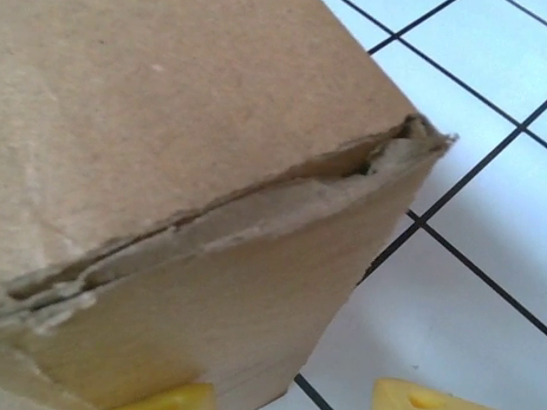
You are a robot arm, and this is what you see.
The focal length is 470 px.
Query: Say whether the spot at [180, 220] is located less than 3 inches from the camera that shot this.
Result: yes
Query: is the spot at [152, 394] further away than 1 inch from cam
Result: yes
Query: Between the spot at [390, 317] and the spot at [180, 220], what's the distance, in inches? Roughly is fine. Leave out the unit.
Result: 7
